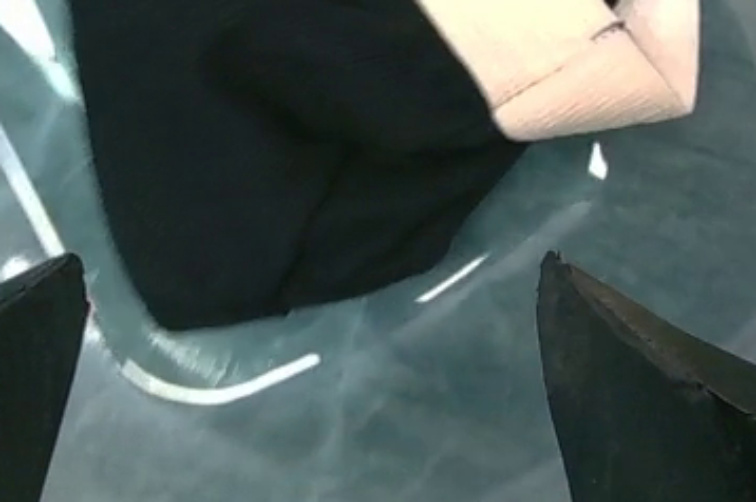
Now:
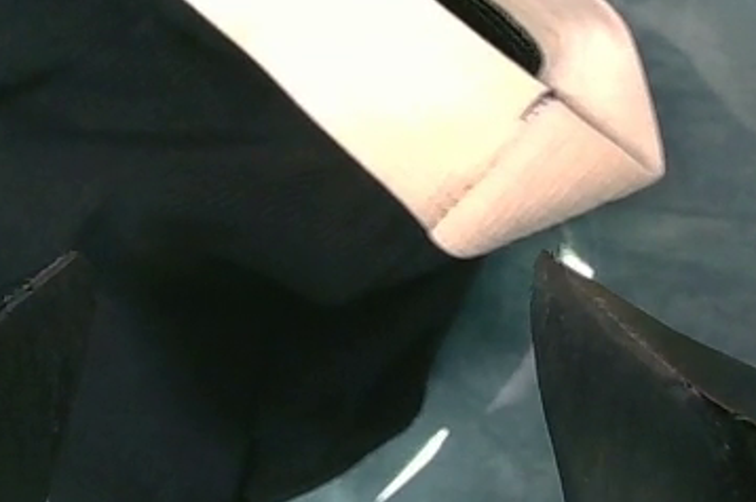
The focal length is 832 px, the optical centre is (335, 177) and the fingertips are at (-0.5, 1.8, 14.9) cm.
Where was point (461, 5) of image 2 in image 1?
out of view
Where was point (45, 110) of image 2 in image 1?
out of view
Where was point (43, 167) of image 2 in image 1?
out of view
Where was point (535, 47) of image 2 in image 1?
out of view
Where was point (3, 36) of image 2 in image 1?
out of view
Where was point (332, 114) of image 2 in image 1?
out of view
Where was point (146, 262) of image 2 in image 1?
[258, 81]
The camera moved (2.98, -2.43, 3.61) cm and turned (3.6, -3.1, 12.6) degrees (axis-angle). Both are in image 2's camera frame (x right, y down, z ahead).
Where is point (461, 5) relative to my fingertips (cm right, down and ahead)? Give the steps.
In image 1: out of view, so can't triangulate
Estimated depth: about 15.9 cm
Right of the camera = (x - centre x) * depth / focal length = (461 - 335) * 15.9 / 832 = 2.4 cm
Down from the camera = (y - centre y) * depth / focal length = (5 - 177) * 15.9 / 832 = -3.3 cm
From the fingertips = (right, down, depth) - fingertips = (2.4, -3.3, 15.9) - (-0.5, 1.8, 14.9) = (2.9, -5.1, 1.0) cm
Would closing now pinch that exact spot? no
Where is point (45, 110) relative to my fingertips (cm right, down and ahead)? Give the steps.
In image 1: out of view, so can't triangulate
Estimated depth: about 17.7 cm
Right of the camera = (x - centre x) * depth / focal length = (45 - 335) * 17.7 / 832 = -6.2 cm
Down from the camera = (y - centre y) * depth / focal length = (110 - 177) * 17.7 / 832 = -1.4 cm
From the fingertips = (right, down, depth) - fingertips = (-6.2, -1.4, 17.7) - (-0.5, 1.8, 14.9) = (-5.7, -3.2, 2.8) cm
Would closing now pinch that exact spot? no
